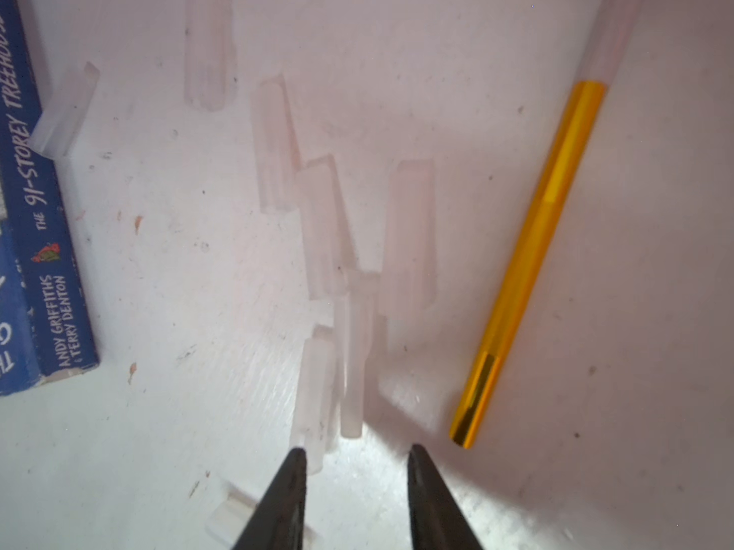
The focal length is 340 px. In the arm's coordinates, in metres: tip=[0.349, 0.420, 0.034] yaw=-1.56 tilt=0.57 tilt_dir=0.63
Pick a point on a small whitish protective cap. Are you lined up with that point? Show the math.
Small whitish protective cap: at (62, 117)
Going straight down, the gripper lands at: (382, 433)
Offset right in the image ≈ -0.165 m
Offset up in the image ≈ 0.122 m
Image right, in the arm's axes = (cos(yaw), sin(yaw)) = (cos(-1.56), sin(-1.56)) = (0.011, -1.000)
Image up, in the arm's axes = (-sin(yaw), cos(yaw)) = (1.000, 0.011)
Move = offset right * image right + offset up * image up = -0.165 * (0.011, -1.000) + 0.122 * (1.000, 0.011) = (0.120, 0.166) m
Goal = tip + move = (0.349, 0.420) + (0.120, 0.166) = (0.469, 0.586) m
Distance to move = sqrt(0.120^2 + 0.166^2) = 0.205 m
Lined up (within 0.02 m)? 0.205 >= 0.02, so no
